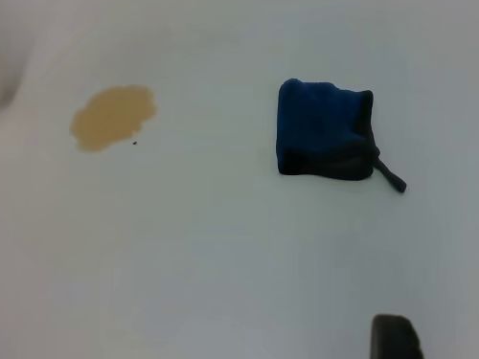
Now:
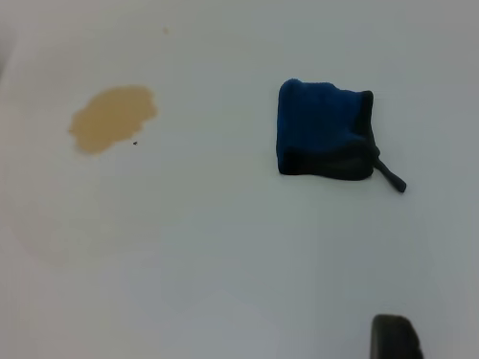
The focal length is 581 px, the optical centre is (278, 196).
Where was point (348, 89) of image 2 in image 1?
[348, 89]
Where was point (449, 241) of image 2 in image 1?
[449, 241]
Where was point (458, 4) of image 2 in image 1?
[457, 4]
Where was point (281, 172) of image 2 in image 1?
[280, 172]
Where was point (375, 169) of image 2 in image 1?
[374, 169]
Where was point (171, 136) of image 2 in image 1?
[171, 136]
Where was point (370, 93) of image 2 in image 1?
[370, 93]
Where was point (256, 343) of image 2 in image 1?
[256, 343]
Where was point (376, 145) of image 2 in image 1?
[375, 144]
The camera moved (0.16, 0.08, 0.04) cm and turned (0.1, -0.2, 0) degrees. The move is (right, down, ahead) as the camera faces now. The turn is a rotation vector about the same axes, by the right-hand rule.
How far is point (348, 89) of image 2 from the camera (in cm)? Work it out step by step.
Match in image 1: (348, 89)
Lens distortion: small
With the camera's turn undone = (348, 89) rotated by (-0.1, 0.2, 0) degrees = (350, 90)
Parallax in x = 350 − 348 = 2 px, too small to triangulate
Estimated depth ≈ 63.0 cm
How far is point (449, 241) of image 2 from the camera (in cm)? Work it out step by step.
Match in image 1: (449, 241)
Lens distortion: small
With the camera's turn undone = (449, 241) rotated by (-0.1, 0.2, 0) degrees = (451, 242)
Parallax in x = 451 − 449 = 2 px, too small to triangulate
Estimated depth ≈ 52.6 cm
